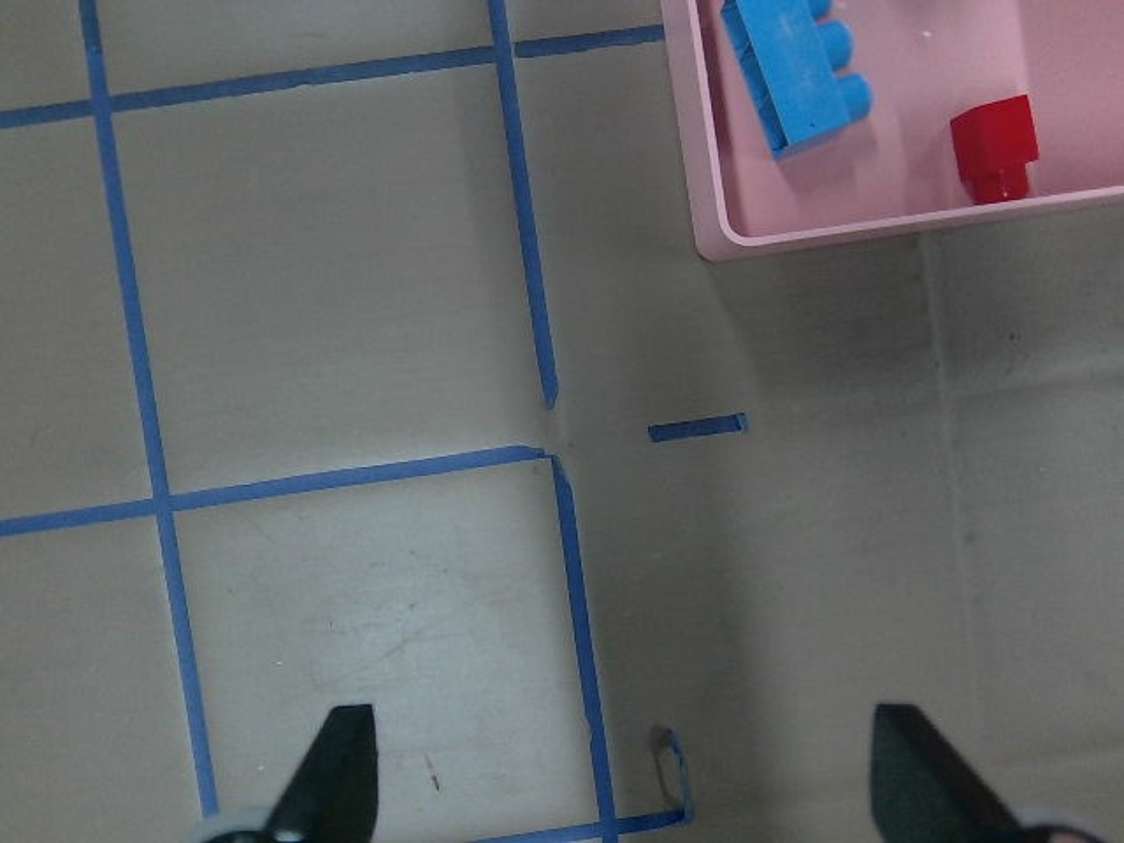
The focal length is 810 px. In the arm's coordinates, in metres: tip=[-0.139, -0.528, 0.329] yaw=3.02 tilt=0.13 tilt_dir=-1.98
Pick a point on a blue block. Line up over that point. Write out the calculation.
Blue block: at (801, 72)
Going straight down, the gripper lands at: (572, 523)
Gap right in the image ~ 0.132 m
Gap up in the image ~ 0.256 m
Image right, in the arm's axes = (cos(yaw), sin(yaw)) = (cos(3.02), sin(3.02)) = (-0.993, 0.121)
Image up, in the arm's axes = (-sin(yaw), cos(yaw)) = (-0.121, -0.993)
Move = gap right * image right + gap up * image up = 0.132 * (-0.993, 0.121) + 0.256 * (-0.121, -0.993) = (-0.162, -0.238) m
New position = tip + move = (-0.139, -0.528) + (-0.162, -0.238) = (-0.301, -0.766) m
Length of the move = sqrt((-0.162)**2 + (-0.238)**2) = 0.288 m
Lined up already (within 0.02 m)? 0.288 >= 0.02, so no
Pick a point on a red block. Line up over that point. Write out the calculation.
Red block: at (998, 146)
Going straight down, the gripper lands at: (572, 523)
Gap right in the image ~ 0.246 m
Gap up in the image ~ 0.214 m
Image right, in the arm's axes = (cos(yaw), sin(yaw)) = (cos(3.02), sin(3.02)) = (-0.993, 0.121)
Image up, in the arm's axes = (-sin(yaw), cos(yaw)) = (-0.121, -0.993)
Move = gap right * image right + gap up * image up = 0.246 * (-0.993, 0.121) + 0.214 * (-0.121, -0.993) = (-0.270, -0.183) m
New position = tip + move = (-0.139, -0.528) + (-0.270, -0.183) = (-0.409, -0.711) m
Length of the move = sqrt((-0.270)**2 + (-0.183)**2) = 0.326 m
Lined up already (within 0.02 m)? 0.326 >= 0.02, so no
